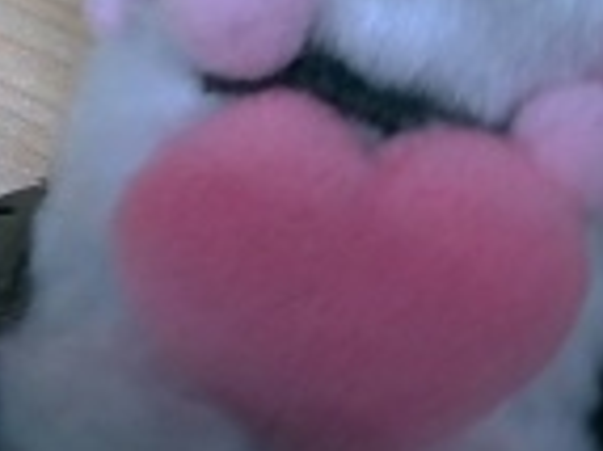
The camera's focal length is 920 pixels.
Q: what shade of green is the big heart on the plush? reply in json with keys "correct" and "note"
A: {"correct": false, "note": "the heart isn't green, it's pinkish red"}
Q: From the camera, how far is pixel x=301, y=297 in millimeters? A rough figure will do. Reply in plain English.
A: Maybe 67 mm.
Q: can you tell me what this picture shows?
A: a blurry close-up of a whitish plush toy with a big pinkish-red heart on its front and light pink rounded bits near the top.
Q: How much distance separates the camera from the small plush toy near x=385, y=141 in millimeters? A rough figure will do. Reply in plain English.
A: The camera is 69 mm from the small plush toy near x=385, y=141.
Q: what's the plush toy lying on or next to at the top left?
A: a light wood-look surface
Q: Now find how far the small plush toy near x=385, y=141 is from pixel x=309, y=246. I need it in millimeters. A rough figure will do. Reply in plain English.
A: The distance is about 10 mm.
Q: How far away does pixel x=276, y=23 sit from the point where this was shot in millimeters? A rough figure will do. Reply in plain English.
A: Approximately 64 mm.
